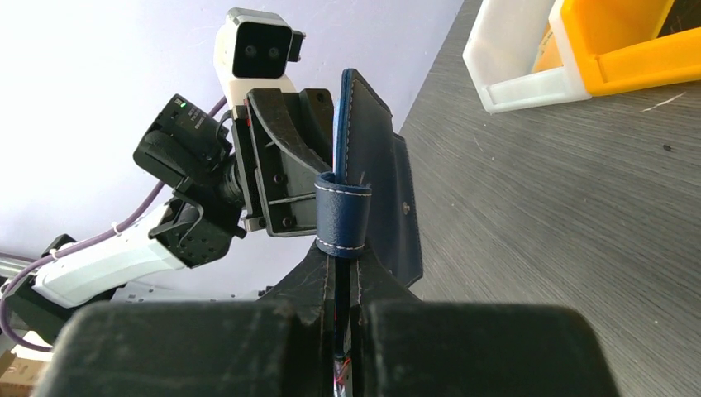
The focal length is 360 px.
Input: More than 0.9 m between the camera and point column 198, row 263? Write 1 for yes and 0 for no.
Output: 0
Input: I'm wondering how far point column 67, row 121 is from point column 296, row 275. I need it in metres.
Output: Approximately 0.722 m.
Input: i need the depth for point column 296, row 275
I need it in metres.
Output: Close to 0.095 m.
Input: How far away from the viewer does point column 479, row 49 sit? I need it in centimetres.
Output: Its depth is about 35.5 cm.
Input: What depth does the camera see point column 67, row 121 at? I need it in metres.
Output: 0.612 m, roughly.
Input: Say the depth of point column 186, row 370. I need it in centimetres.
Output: 3.0 cm, roughly.
